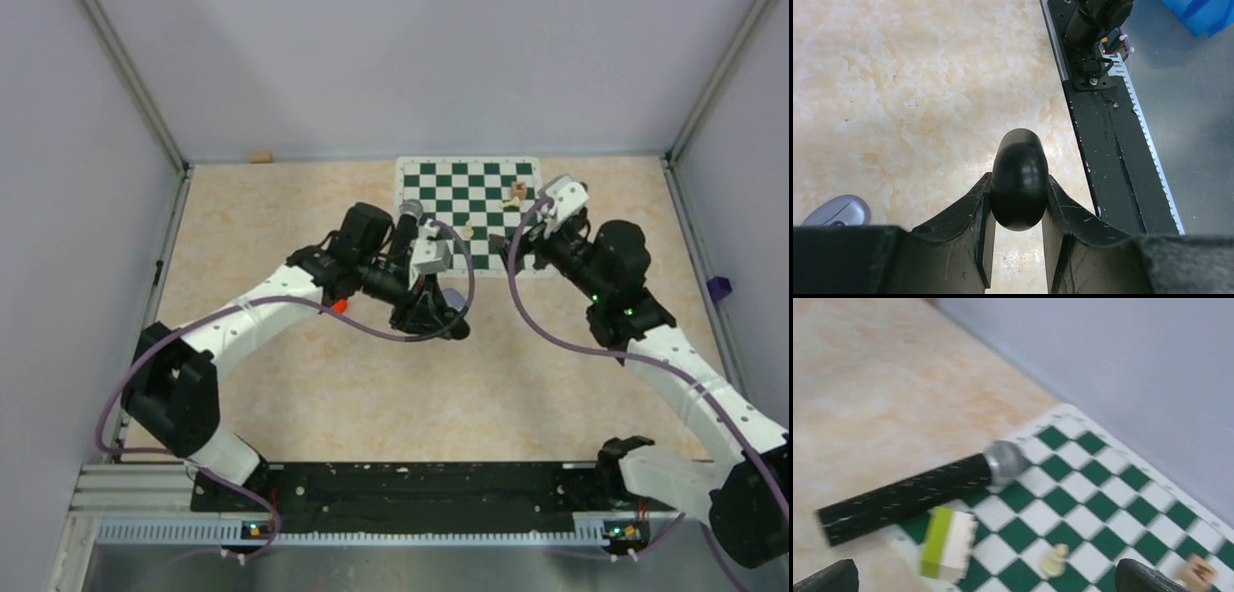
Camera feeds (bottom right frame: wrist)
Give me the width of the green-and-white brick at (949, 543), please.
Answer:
1.8 in
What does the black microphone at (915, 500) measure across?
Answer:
1.5 in
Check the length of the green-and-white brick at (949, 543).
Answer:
2.7 in
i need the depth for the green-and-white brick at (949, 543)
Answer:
16.4 in
